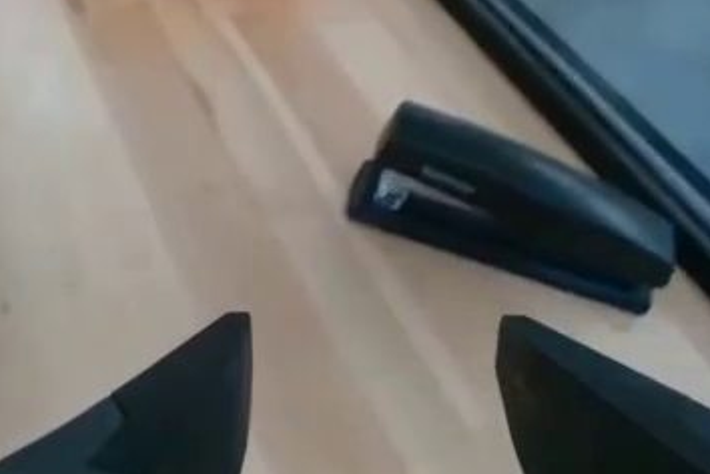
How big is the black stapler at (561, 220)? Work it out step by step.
Real span ≈ 14.5 cm
Edges: (373, 158), (674, 258)
Span in the image = √((674 - 373)² + (258 - 158)²) = 317 px
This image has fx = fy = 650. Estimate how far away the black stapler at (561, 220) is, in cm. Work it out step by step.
Distance from the camera = focal length · real span / span in the image = 650 · 14.5 / 317 = 29.7 cm
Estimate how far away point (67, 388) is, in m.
0.253
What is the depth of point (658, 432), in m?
0.069
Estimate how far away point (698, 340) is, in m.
0.315
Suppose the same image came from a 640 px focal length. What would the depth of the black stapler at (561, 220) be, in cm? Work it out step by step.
Distance from the camera = focal length · real span / span in the image = 640 · 14.5 / 317 = 29.3 cm
